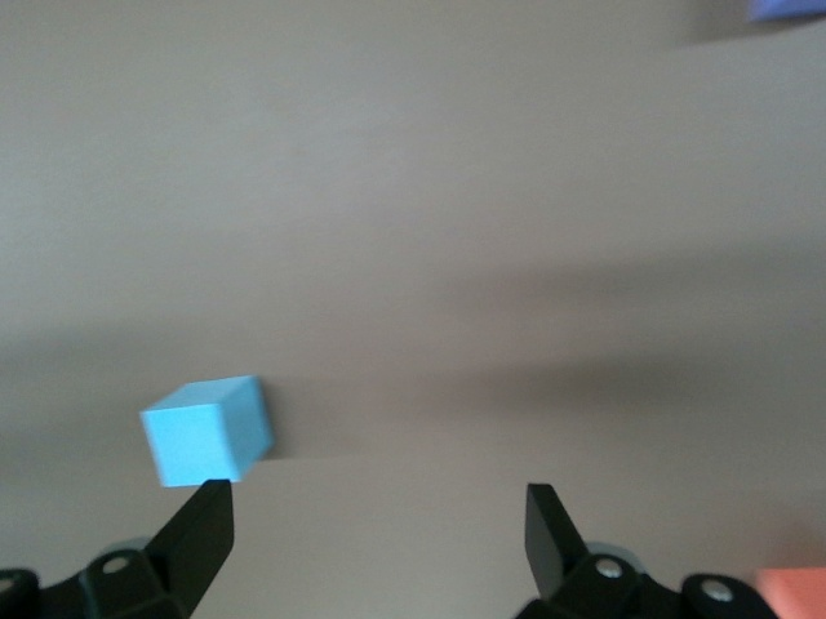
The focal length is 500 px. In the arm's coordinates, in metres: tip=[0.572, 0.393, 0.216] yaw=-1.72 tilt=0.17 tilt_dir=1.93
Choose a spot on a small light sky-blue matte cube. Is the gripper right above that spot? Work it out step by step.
Small light sky-blue matte cube: pixel (208, 431)
Going straight down, the gripper lands at: (441, 334)
Error right in the image ≈ -0.163 m
Error up in the image ≈ -0.061 m
Image right, in the arm's axes = (cos(yaw), sin(yaw)) = (cos(-1.72), sin(-1.72)) = (-0.149, -0.989)
Image up, in the arm's axes = (-sin(yaw), cos(yaw)) = (0.989, -0.149)
Move = error right × image right + error up × image up = -0.163 × (-0.149, -0.989) + (-0.061) × (0.989, -0.149) = (-0.036, 0.170) m
Target = tip + move = (0.572, 0.393) + (-0.036, 0.170) = (0.536, 0.563) m
Distance to move = √((-0.036)² + 0.170²) = 0.174 m
Lined up (within 0.02 m)? 0.174 ≥ 0.02, so no
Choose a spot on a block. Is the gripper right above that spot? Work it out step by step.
Block: pixel (793, 592)
Going straight down, the gripper lands at: (441, 334)
Error right in the image ≈ 0.259 m
Error up in the image ≈ -0.187 m
Image right, in the arm's axes = (cos(yaw), sin(yaw)) = (cos(-1.72), sin(-1.72)) = (-0.149, -0.989)
Image up, in the arm's axes = (-sin(yaw), cos(yaw)) = (0.989, -0.149)
Move = error right × image right + error up × image up = 0.259 × (-0.149, -0.989) + (-0.187) × (0.989, -0.149) = (-0.224, -0.228) m
Target = tip + move = (0.572, 0.393) + (-0.224, -0.228) = (0.348, 0.165) m
Distance to move = √((-0.224)² + (-0.228)²) = 0.320 m
Lined up (within 0.02 m)? 0.320 ≥ 0.02, so no
